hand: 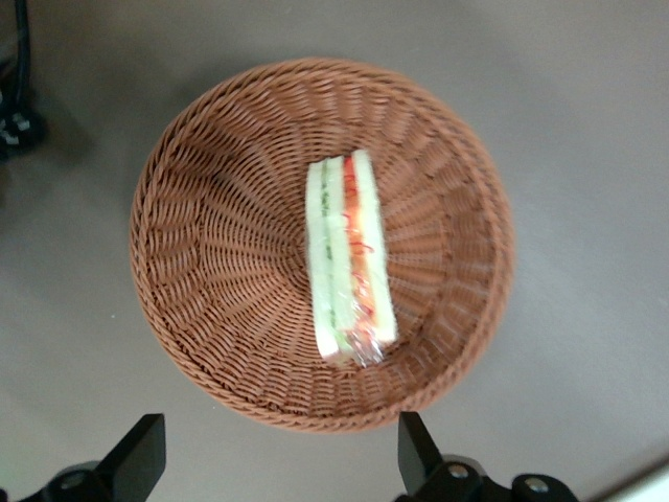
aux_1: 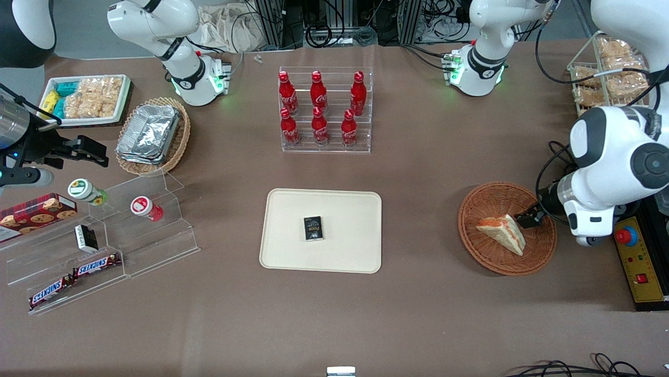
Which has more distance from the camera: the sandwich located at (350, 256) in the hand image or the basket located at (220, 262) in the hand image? Of the basket located at (220, 262) in the hand image and the sandwich located at (350, 256) in the hand image, the camera is farther from the basket.
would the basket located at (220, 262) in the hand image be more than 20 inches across No.
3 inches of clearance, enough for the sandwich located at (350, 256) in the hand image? Yes.
